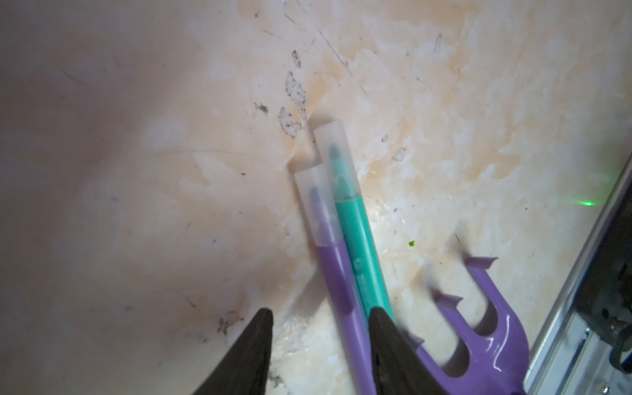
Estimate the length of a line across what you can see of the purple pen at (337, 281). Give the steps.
Real size ~ 1.5 cm
Endpoints: (326, 285), (355, 277)
Size in the image = sqrt((355 - 326)**2 + (285 - 277)**2) = 30 px
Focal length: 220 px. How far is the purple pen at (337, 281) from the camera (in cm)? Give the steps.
Distance from the camera = focal length * real size / size in the image = 220 * 1.5 / 30 = 11.0 cm
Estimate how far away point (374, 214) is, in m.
0.126
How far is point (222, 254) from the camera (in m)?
0.104
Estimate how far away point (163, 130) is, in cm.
9.6
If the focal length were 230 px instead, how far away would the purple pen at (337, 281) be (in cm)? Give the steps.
Distance from the camera = focal length * real size / size in the image = 230 * 1.5 / 30 = 11.5 cm
